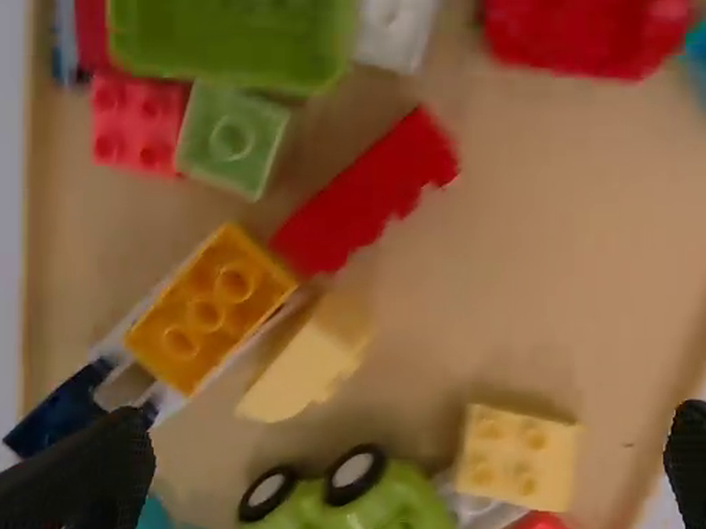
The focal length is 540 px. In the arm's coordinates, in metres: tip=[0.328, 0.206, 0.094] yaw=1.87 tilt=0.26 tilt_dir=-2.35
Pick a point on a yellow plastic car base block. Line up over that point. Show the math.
Yellow plastic car base block: pixel (233, 284)
Spot straight below the gripper: (448, 258)
Error right in the picture: about -0.073 m
Error up in the picture: about -0.004 m
Picture right, in the arm's axes = (cos(yaw), sin(yaw)) = (cos(1.87), sin(1.87)) = (-0.295, 0.956)
Picture up, in the arm's axes = (-sin(yaw), cos(yaw)) = (-0.956, -0.295)
Move = error right * picture right + error up * picture up = -0.073 * (-0.295, 0.956) + (-0.004) * (-0.956, -0.295) = (0.025, -0.069) m
Target = tip + move = (0.328, 0.206) + (0.025, -0.069) = (0.353, 0.137) m
Length of the move = sqrt(0.025^2 + (-0.069)^2) = 0.073 m
Lined up before moving (within 0.02 m)? 0.073 >= 0.02, so no
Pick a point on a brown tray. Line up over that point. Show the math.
Brown tray: pixel (573, 280)
Spot straight below the gripper: (448, 258)
Error right in the picture: about 0.048 m
Error up in the picture: about -0.008 m
Picture right, in the arm's axes = (cos(yaw), sin(yaw)) = (cos(1.87), sin(1.87)) = (-0.295, 0.956)
Picture up, in the arm's axes = (-sin(yaw), cos(yaw)) = (-0.956, -0.295)
Move = error right * picture right + error up * picture up = 0.048 * (-0.295, 0.956) + (-0.008) * (-0.956, -0.295) = (-0.007, 0.048) m
Target = tip + move = (0.328, 0.206) + (-0.007, 0.048) = (0.321, 0.254) m
Length of the move = sqrt((-0.007)^2 + 0.048^2) = 0.049 m
Lined up before moving (within 0.02 m)? 0.049 >= 0.02, so no
